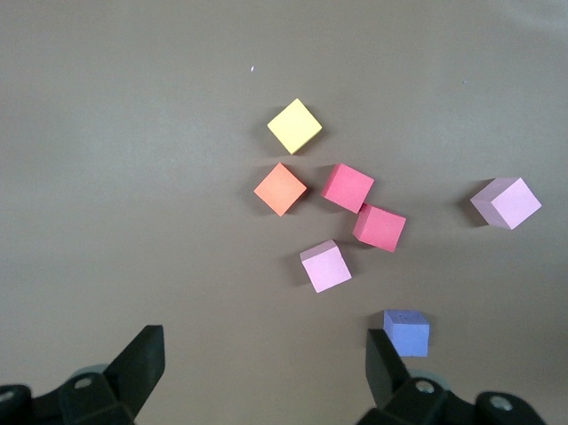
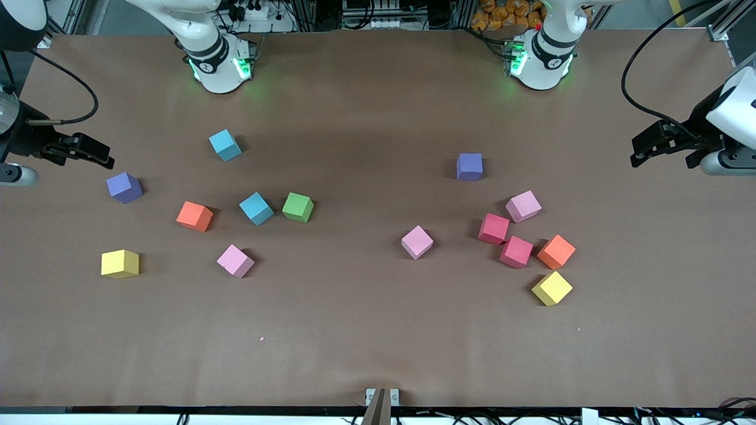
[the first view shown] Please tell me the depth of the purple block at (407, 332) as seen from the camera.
0.574 m
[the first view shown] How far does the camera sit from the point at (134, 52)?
0.581 m
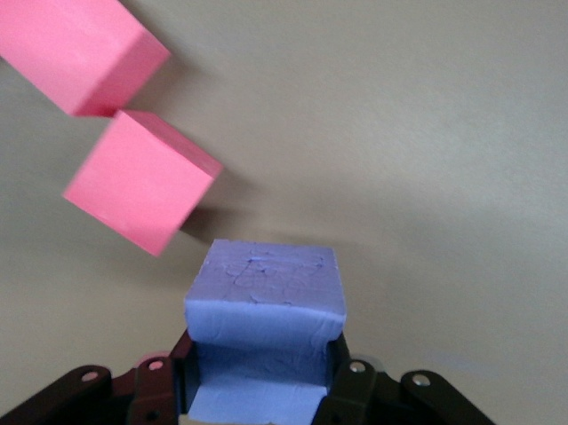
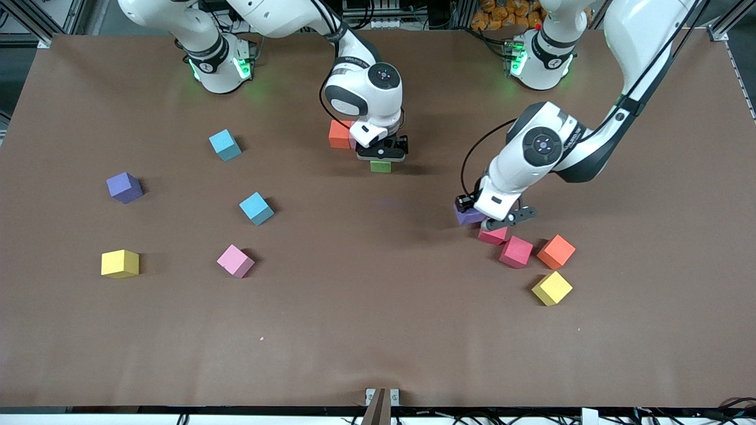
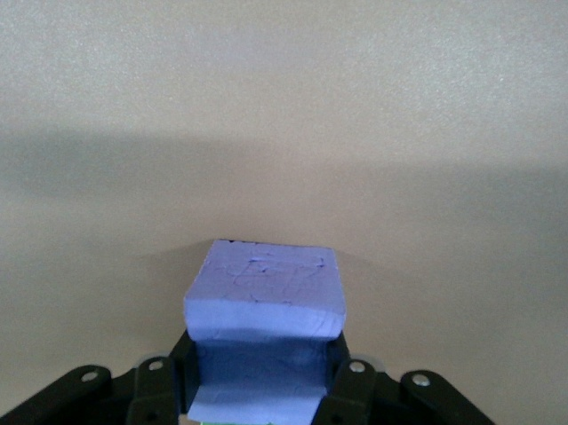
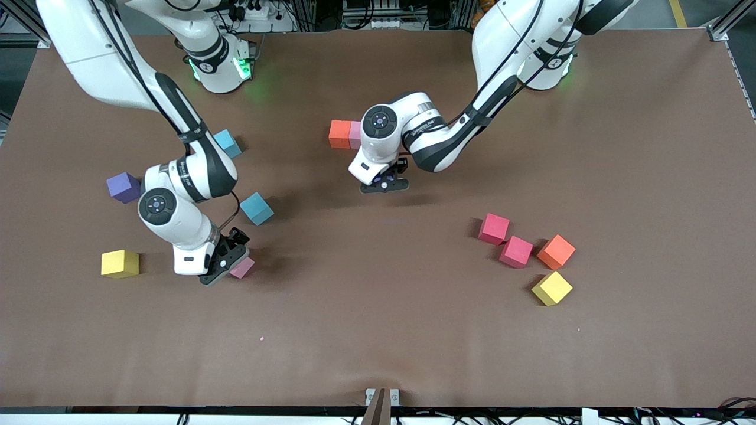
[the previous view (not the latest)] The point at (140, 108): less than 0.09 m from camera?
No
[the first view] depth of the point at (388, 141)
0.595 m
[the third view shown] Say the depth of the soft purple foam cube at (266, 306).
0.125 m
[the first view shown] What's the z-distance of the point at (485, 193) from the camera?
0.580 m
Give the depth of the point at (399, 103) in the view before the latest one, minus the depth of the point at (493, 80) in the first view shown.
-0.423 m
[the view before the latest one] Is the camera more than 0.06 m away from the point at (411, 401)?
Yes
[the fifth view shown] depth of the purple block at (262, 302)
0.124 m
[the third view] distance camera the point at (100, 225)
0.254 m
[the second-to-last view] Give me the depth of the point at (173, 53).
0.155 m
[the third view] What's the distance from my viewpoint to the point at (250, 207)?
0.261 m
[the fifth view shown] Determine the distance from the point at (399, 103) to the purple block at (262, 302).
0.108 m
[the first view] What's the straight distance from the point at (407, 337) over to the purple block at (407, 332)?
0.009 m
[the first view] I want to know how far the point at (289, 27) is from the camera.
0.575 m
